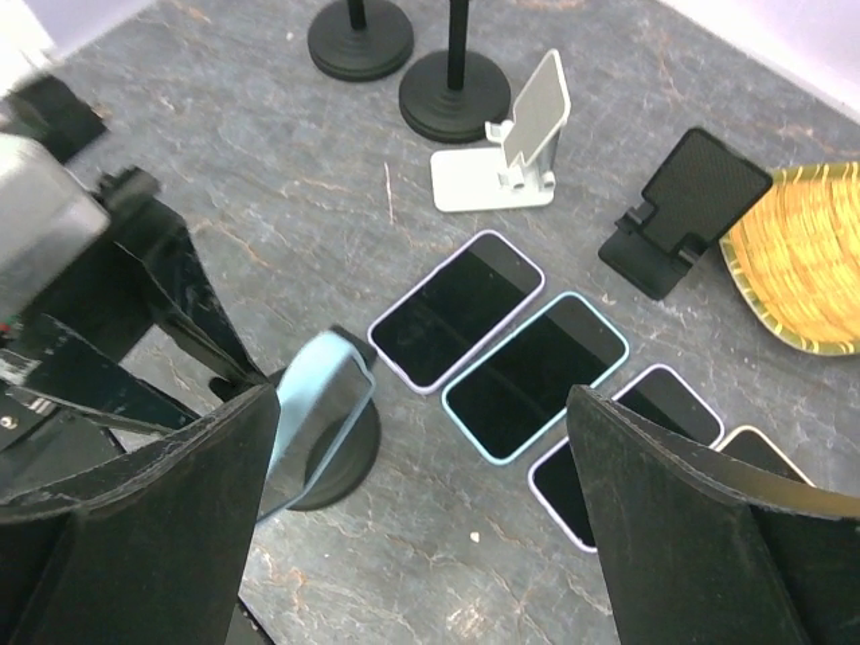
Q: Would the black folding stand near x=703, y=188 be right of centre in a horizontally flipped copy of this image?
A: no
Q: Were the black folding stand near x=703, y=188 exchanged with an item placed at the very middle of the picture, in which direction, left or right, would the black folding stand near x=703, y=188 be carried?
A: left
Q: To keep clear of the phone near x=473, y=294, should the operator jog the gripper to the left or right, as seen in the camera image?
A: left
